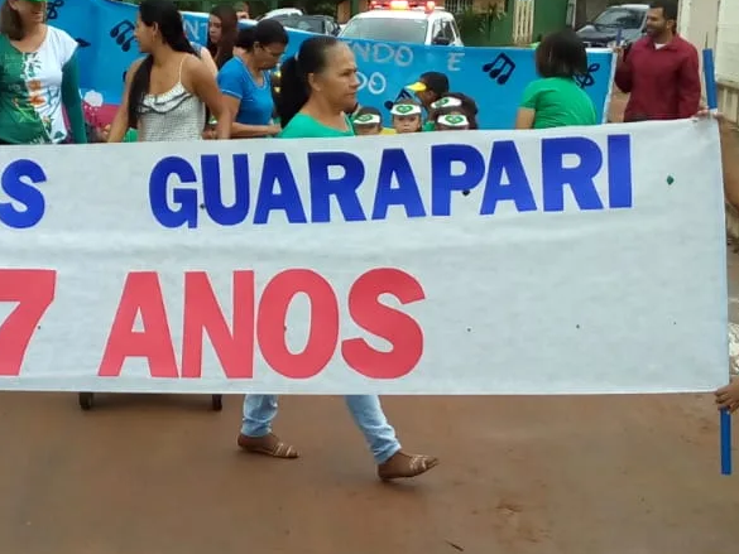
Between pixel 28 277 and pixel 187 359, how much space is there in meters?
0.58

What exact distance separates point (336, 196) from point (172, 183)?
525 millimetres

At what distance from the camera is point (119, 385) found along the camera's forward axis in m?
4.26

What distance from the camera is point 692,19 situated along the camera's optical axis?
94.3 feet

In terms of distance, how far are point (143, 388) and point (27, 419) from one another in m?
1.69

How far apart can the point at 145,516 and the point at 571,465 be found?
175 cm

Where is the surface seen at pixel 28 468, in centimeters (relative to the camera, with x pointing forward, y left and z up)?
(511, 130, -74)

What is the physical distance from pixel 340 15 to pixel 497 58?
18549mm

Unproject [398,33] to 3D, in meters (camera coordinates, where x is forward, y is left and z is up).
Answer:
(19.62, -0.41, 3.52)

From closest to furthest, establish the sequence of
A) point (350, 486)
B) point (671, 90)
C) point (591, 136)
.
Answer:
point (591, 136), point (350, 486), point (671, 90)

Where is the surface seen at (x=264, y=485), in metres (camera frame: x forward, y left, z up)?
(5.01, 0.39, -0.77)

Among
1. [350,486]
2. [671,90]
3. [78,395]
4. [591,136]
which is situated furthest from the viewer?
[671,90]

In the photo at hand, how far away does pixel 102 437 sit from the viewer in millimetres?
5547

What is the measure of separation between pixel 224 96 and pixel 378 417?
1.81 metres

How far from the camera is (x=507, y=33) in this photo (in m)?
34.6

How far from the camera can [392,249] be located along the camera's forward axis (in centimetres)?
422

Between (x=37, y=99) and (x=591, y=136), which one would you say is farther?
(x=37, y=99)

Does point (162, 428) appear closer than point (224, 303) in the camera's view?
No

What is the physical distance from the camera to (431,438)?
5.79 m

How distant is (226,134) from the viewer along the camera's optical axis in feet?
19.5

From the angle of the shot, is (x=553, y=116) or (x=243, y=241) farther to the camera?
(x=553, y=116)

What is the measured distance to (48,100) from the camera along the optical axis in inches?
231

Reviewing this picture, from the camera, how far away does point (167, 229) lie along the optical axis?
427 cm
